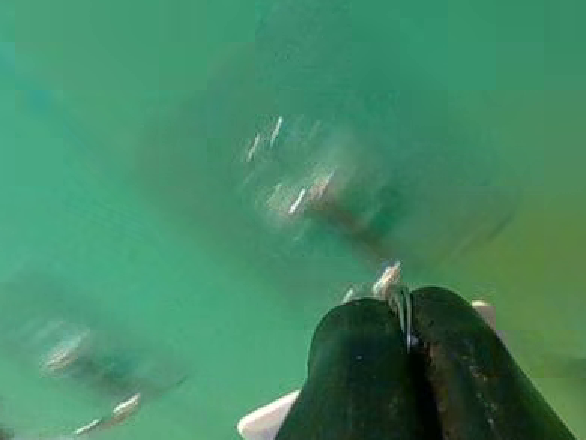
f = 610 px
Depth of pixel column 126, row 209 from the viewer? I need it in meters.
0.121 meters
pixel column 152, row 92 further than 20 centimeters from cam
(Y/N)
N
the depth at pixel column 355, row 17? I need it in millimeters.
84 millimeters
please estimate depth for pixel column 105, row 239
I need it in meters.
0.130 meters
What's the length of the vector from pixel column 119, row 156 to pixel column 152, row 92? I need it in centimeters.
1.7 centimeters
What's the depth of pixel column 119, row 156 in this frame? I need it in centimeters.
11.2 centimeters
